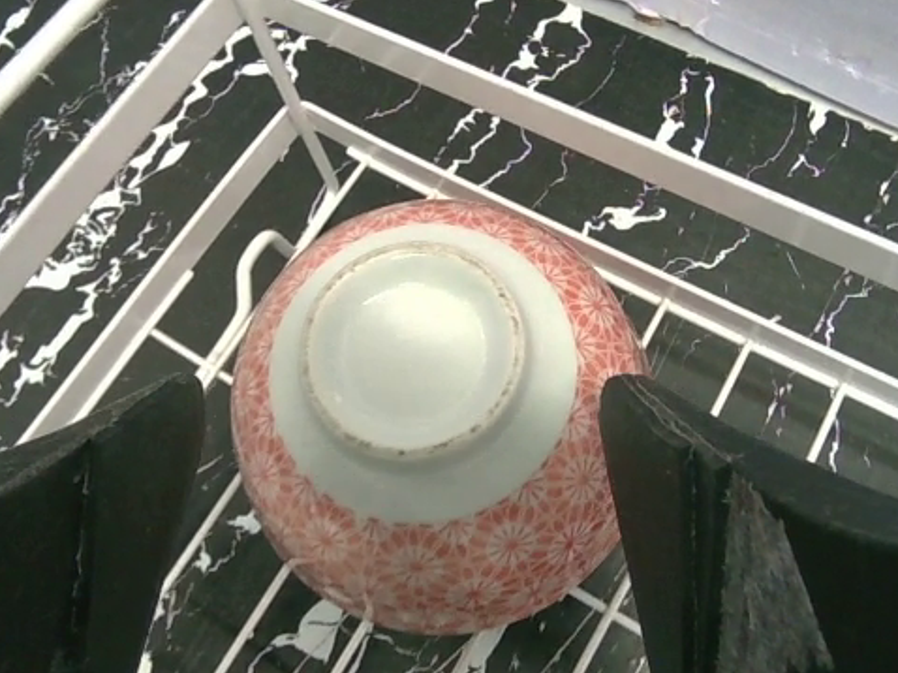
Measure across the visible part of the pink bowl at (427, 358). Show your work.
Physical size ≈ 10.3 cm
Edge pixels: (397, 628), (468, 204)
Size in pixels = √((468 - 397)² + (628 - 204)²) = 430 px
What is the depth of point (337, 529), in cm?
15.9
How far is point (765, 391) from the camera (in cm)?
24.5
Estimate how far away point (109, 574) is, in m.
0.104
